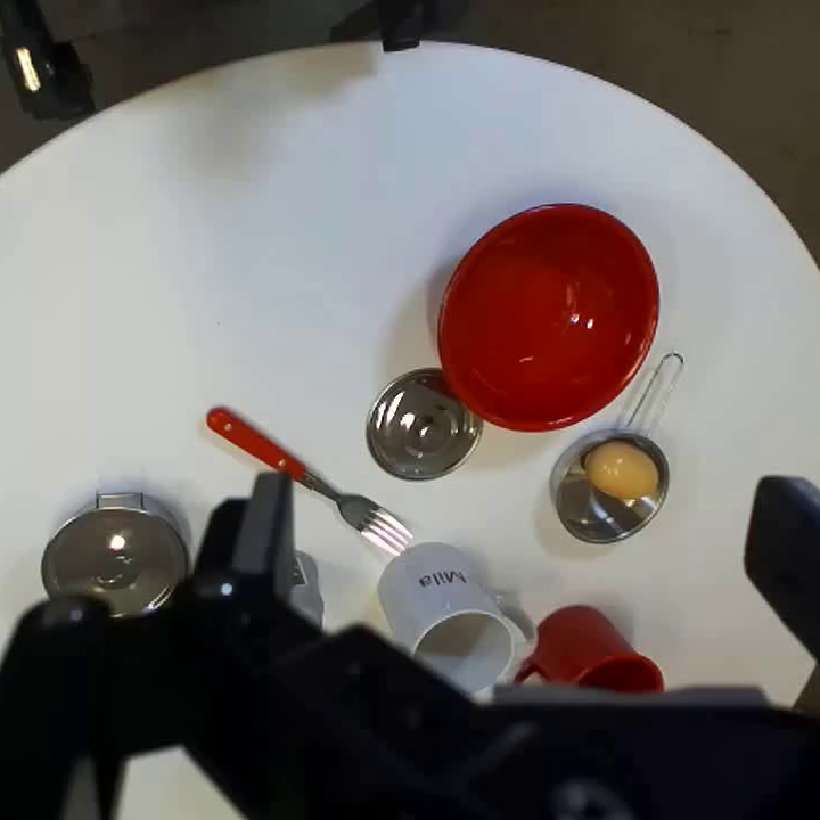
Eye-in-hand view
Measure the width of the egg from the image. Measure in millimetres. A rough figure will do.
Around 56mm, I'd say.
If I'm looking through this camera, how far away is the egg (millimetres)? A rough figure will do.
The depth is 661mm.
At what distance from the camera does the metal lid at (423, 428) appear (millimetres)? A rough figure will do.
The metal lid at (423, 428) sits about 640mm away.
